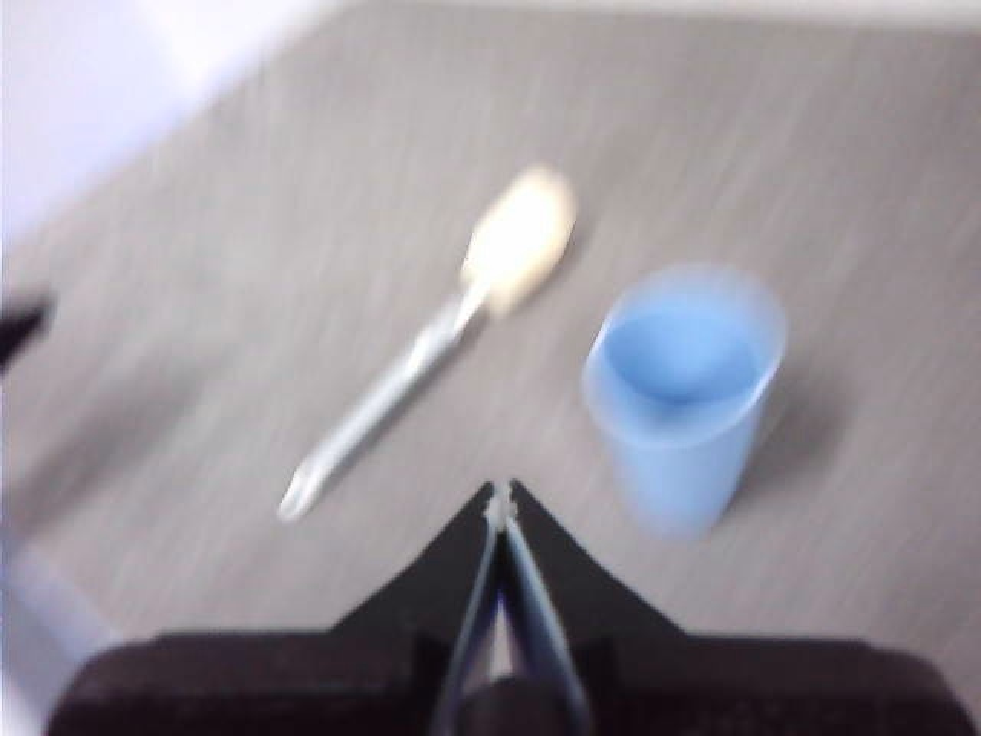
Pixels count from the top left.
- Determine whether the cup or the brush handle is closer to the camera.
= cup
- In the real world, how wide is the cup? I need it in cm.
= 8.2
